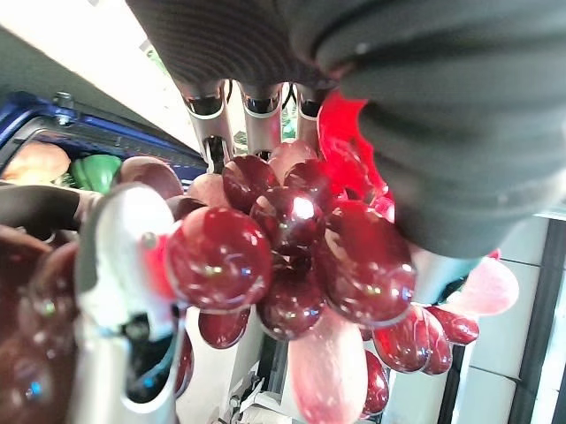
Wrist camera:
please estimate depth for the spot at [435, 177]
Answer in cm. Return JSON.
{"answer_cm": 5.5}
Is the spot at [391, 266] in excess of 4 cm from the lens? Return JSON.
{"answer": true}
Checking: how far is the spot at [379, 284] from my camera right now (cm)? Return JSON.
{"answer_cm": 6.7}
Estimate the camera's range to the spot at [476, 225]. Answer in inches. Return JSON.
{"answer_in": 2.3}
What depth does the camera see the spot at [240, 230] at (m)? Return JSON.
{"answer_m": 0.070}
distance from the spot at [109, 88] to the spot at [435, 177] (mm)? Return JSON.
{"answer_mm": 302}
